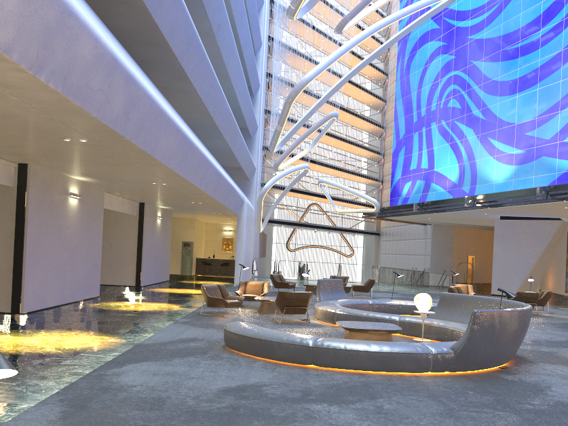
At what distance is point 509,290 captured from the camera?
3017cm

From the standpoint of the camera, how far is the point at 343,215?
5228 cm

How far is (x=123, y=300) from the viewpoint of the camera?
60.1 feet

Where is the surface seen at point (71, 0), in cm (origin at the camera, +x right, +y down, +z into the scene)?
(-231, -231, 675)

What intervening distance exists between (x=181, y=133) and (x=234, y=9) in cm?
1308

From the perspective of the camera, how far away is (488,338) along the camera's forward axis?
8.86m

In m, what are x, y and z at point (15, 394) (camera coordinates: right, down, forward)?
(-2.96, 2.00, 6.55)

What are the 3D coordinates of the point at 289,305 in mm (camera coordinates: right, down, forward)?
(131, 2235, 14397)

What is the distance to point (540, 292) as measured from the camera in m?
22.0

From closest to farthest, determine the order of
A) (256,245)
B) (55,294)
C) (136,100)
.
(136,100), (55,294), (256,245)

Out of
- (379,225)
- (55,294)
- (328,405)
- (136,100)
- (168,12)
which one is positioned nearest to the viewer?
(328,405)

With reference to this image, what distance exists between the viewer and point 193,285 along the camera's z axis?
87.7 feet

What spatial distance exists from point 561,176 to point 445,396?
20.0m

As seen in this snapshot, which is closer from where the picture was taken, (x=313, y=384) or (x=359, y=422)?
(x=359, y=422)

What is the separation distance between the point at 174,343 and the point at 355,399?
4444 millimetres

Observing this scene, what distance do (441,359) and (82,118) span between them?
6.21 metres

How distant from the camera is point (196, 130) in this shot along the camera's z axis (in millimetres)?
26186

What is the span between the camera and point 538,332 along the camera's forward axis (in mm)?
14861

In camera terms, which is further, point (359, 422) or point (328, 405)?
point (328, 405)

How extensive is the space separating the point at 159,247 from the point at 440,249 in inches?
933

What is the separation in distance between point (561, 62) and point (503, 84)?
152 inches

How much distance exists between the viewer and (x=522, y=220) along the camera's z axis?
101 ft

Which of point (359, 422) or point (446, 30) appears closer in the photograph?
point (359, 422)
